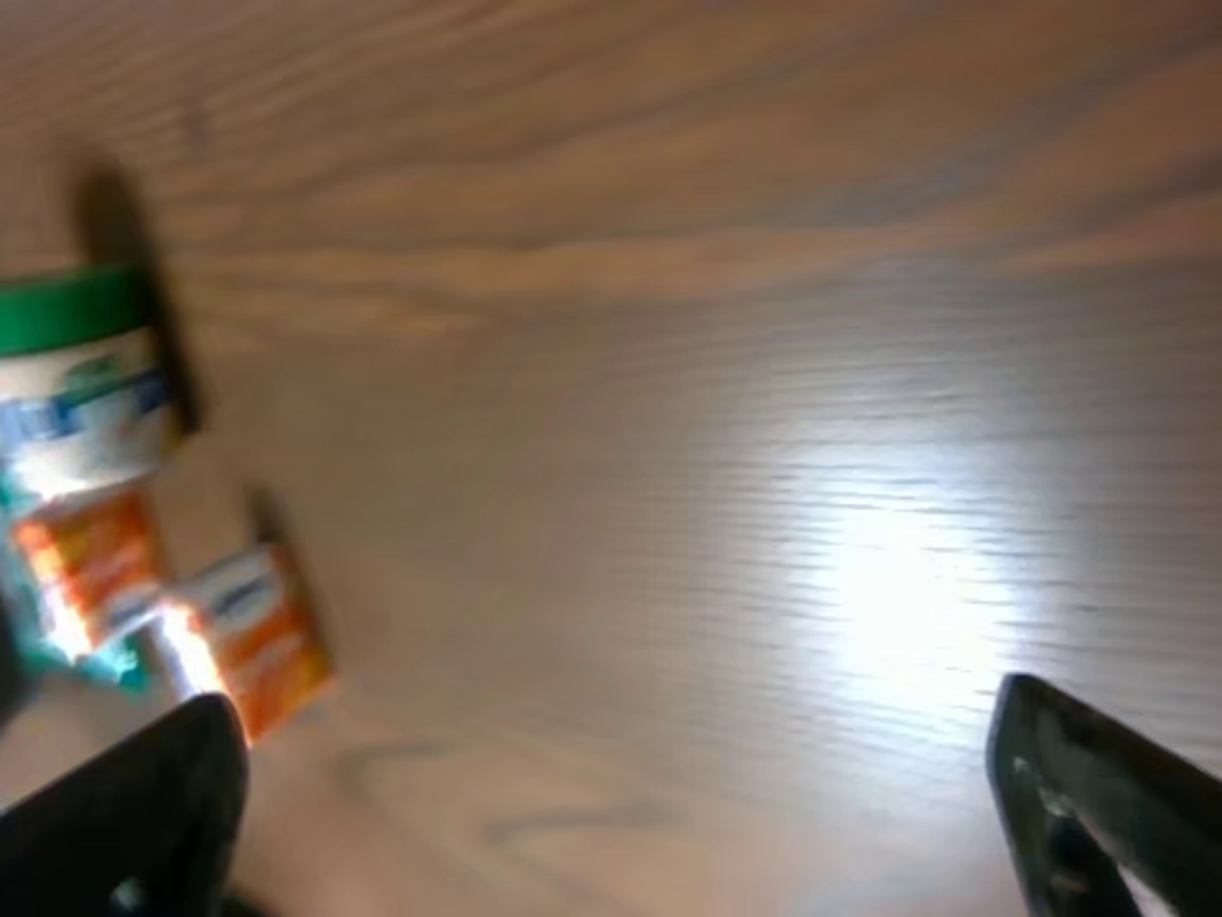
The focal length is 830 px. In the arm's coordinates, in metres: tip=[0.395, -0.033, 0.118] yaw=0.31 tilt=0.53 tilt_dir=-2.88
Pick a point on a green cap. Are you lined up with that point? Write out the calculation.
Green cap: pixel (62, 309)
Where the gripper would land: (881, 417)
Gap right in the picture ≈ -0.294 m
Gap up in the picture ≈ -0.001 m
Picture right, in the arm's axes = (cos(yaw), sin(yaw)) = (cos(0.31), sin(0.31)) = (0.952, 0.305)
Picture up, in the arm's axes = (-sin(yaw), cos(yaw)) = (-0.305, 0.952)
Move = gap right × picture right + gap up × picture up = -0.294 × (0.952, 0.305) + (-0.001) × (-0.305, 0.952) = (-0.280, -0.091) m
Target = tip + move = (0.395, -0.033) + (-0.280, -0.091) = (0.115, -0.124) m
Distance to move = √((-0.280)² + (-0.091)²) = 0.294 m
Lined up (within 0.02 m)? 0.294 ≥ 0.02, so no
